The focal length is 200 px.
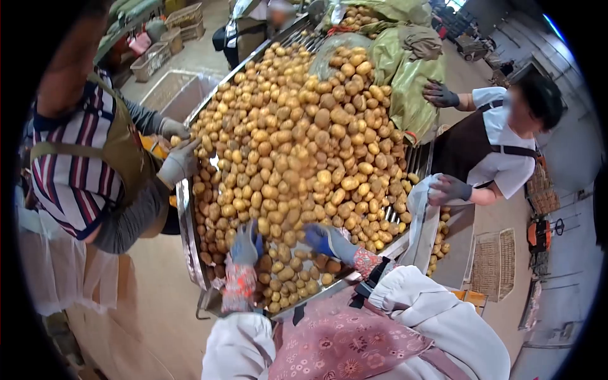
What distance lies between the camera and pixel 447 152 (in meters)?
0.73

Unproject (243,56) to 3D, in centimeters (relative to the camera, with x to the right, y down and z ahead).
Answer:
(-37.3, -77.8, 78.0)

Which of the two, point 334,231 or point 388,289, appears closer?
point 388,289

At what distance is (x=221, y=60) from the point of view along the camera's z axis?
161.4 cm

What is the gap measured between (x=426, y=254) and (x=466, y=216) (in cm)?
54.1

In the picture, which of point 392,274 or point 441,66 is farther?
point 441,66

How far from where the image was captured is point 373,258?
1.393ft

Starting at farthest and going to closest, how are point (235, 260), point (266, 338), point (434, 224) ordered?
point (434, 224)
point (235, 260)
point (266, 338)

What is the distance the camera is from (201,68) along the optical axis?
5.281 ft

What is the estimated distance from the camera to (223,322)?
0.31 meters

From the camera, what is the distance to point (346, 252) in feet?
1.50

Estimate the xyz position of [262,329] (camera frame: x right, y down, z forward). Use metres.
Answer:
(-0.105, 0.271, 0.335)

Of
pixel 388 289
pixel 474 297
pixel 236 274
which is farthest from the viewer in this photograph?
pixel 474 297

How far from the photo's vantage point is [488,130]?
0.47m

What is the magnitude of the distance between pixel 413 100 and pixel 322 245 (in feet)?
1.91

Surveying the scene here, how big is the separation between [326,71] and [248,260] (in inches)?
25.19

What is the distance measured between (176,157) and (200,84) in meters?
0.83

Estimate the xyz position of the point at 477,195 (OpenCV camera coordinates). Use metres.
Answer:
(0.635, -0.023, 0.550)

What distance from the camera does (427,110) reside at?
0.55m

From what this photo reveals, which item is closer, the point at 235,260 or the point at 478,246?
the point at 235,260

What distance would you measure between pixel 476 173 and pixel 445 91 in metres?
0.37

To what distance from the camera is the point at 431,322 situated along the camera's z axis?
8.37 inches

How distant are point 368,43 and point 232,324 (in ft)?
3.43
